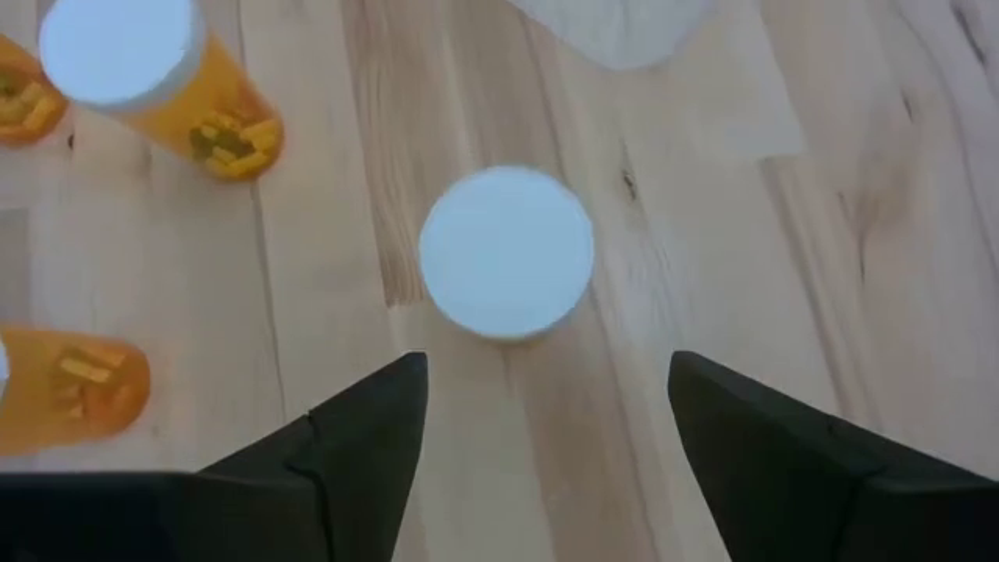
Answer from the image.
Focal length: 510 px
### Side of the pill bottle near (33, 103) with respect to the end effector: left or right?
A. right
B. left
B. left

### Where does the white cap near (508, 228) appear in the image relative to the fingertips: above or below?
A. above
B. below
A. above

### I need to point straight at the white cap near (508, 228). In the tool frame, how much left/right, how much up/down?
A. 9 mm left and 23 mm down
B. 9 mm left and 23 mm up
B. 9 mm left and 23 mm up

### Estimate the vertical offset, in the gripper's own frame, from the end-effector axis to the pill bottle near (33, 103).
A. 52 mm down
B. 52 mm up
B. 52 mm up

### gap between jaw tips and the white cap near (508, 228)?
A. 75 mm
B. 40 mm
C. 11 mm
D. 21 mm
B. 40 mm

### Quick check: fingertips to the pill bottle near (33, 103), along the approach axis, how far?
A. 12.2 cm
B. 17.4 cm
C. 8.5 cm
A. 12.2 cm

